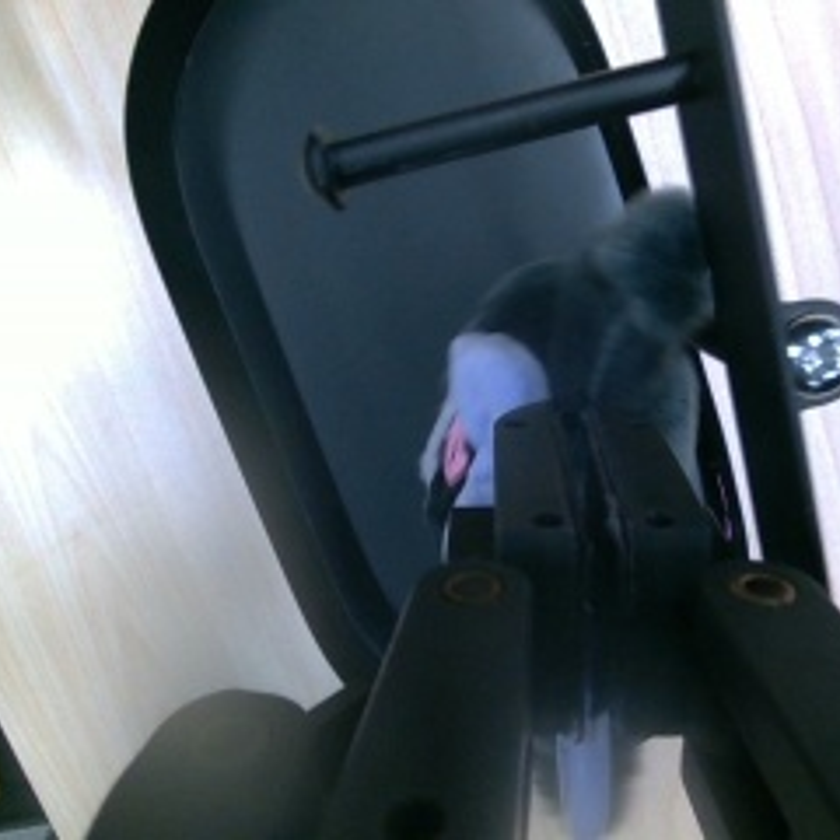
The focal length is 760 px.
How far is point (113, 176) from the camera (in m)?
0.265
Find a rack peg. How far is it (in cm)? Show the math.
Pixel: (498, 124)
Endpoints: (310, 174), (699, 87)
Span in the image = sqrt((699 - 310)^2 + (174 - 87)^2) = 399 px
True span: about 3.9 cm
Distance = focal length * true span / span in the image = 760 * 3.9 / 399 = 7.4 cm
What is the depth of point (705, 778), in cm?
7.1
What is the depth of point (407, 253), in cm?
26.3
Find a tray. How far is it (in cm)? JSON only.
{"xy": [288, 264], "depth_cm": 26.6}
